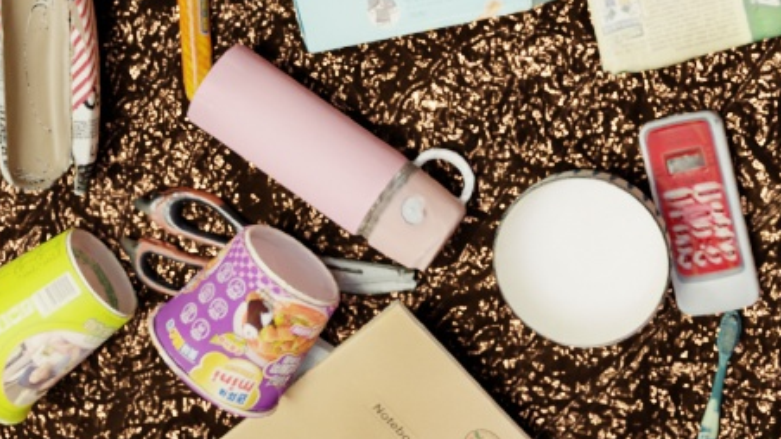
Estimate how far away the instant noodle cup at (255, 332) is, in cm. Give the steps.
Opposite edges: (313, 253), (190, 388)
Actual size across the line of sight ≈ 12.7 cm
Size in pixels = √((313 - 190)² + (388 - 253)²) = 183 px
Focal length ≈ 1590 px
Distance from the camera = focal length × actual size / size in pixels = 1590 × 12.7 / 183 = 110.3 cm
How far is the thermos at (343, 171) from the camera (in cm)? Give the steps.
Opposite edges: (204, 77), (445, 243)
Actual size across the line of sight ≈ 20.3 cm
Size in pixels = √((445 - 204)² + (243 - 77)²) = 293 px
Distance from the camera = focal length × actual size / size in pixels = 1590 × 20.3 / 293 = 110.2 cm
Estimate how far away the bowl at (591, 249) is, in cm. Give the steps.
Opposite edges: (492, 258), (669, 258)
Actual size across the line of sight ≈ 11.8 cm
Size in pixels = 669 - 492 = 177 px
Distance from the camera = focal length × actual size / size in pixels = 1590 × 11.8 / 177 = 106.0 cm
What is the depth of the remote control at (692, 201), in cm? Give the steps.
Opposite edges: (675, 115), (722, 314)
Actual size across the line of sight ≈ 13.6 cm
Size in pixels = √((722 - 675)² + (314 - 115)²) = 204 px
Distance from the camera = focal length × actual size / size in pixels = 1590 × 13.6 / 204 = 106.0 cm
